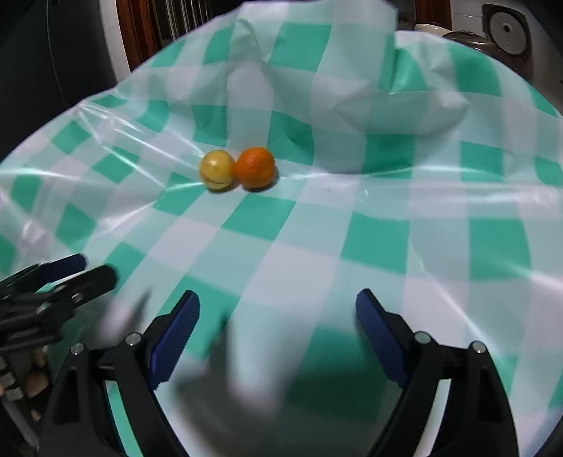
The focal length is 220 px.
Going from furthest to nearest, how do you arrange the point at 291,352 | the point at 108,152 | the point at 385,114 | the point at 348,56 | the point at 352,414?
the point at 108,152
the point at 385,114
the point at 348,56
the point at 291,352
the point at 352,414

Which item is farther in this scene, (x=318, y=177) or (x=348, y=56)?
(x=318, y=177)

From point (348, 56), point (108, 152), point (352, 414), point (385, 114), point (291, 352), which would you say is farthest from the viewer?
point (108, 152)

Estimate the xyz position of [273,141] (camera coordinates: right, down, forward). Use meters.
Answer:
(-0.009, -0.098, 0.238)

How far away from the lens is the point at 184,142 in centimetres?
26.3

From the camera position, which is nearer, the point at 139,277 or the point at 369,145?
the point at 139,277

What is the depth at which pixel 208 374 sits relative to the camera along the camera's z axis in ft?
0.35

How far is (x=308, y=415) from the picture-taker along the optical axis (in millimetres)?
86

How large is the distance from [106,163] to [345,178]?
30.1cm

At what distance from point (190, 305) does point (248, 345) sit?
0.05 meters

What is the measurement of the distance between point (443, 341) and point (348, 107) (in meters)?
0.19

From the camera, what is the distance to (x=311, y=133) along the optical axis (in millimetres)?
208

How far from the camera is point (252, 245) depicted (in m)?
0.18

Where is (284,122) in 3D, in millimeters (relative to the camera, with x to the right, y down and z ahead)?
(3, -113, 220)

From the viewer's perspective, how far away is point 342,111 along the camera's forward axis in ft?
0.56

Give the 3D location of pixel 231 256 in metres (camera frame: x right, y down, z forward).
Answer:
(-0.040, 0.022, 0.174)

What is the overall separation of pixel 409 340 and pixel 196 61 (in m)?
0.33

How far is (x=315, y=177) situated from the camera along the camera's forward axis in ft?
0.78

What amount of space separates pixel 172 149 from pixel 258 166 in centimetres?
13.5

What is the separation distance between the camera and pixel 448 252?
133 mm

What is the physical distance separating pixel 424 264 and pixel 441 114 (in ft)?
0.46

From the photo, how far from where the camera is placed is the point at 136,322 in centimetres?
13.2

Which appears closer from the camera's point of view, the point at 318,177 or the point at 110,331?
the point at 110,331
